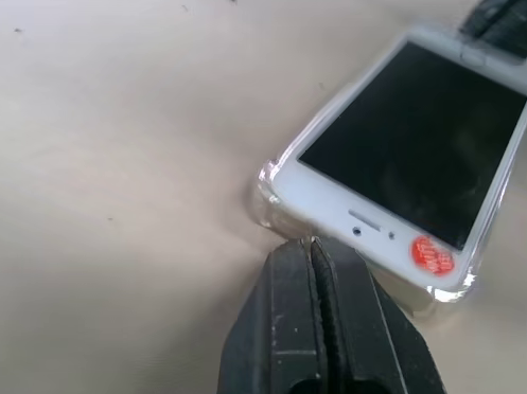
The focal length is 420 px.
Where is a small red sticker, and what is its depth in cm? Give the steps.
Position in the image: (431, 256)
Edge pixels: (413, 244), (451, 270)
Apparent size = sqrt((451 - 413)**2 + (270 - 244)**2) = 46 px
Physical size ~ 1.1 cm
Distance from the camera = focal length * physical size / apparent size = 420 * 1.1 / 46 = 10.0 cm
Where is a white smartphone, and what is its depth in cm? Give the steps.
Position in the image: (400, 168)
Edge pixels: (332, 100), (501, 192)
Apparent size = sqrt((501 - 332)**2 + (192 - 100)**2) = 192 px
Physical size ~ 5.8 cm
Distance from the camera = focal length * physical size / apparent size = 420 * 5.8 / 192 = 12.7 cm
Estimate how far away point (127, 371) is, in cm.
8.3
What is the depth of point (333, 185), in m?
0.112
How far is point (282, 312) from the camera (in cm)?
6.6
